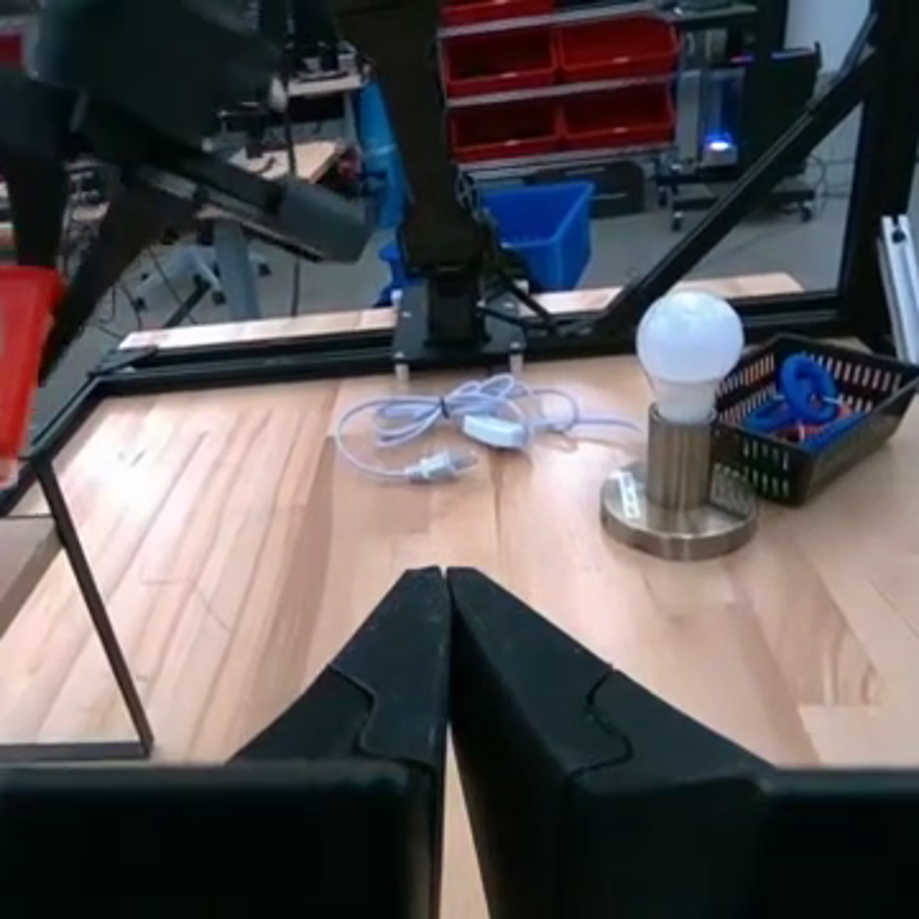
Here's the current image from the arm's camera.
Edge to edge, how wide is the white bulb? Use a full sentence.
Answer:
In reality, the white bulb is 0.054 meters wide.
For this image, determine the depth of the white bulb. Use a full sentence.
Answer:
Relative to the camera, the white bulb sits at a depth of 0.471 meters.
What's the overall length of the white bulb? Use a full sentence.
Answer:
Lengthwise, the white bulb comes in at around 0.077 meters.
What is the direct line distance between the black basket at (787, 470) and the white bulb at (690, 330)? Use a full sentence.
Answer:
The 3D distance between the black basket at (787, 470) and the white bulb at (690, 330) comes to 0.130 meters.
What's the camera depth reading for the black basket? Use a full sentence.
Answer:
The estimated depth of the black basket from the camera is 0.528 meters.
